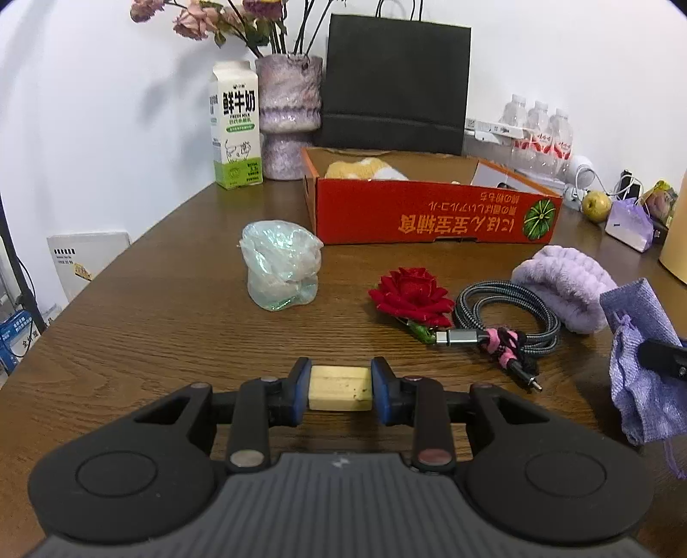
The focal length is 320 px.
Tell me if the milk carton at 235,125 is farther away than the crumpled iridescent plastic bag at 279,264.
Yes
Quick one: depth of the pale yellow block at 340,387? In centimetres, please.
13.3 cm
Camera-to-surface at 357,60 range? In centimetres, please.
44.9 cm
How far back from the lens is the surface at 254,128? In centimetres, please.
48.8 cm
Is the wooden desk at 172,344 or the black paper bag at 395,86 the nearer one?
The wooden desk
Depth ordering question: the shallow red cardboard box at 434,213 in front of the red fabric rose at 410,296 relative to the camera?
No
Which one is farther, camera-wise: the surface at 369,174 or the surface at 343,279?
The surface at 369,174
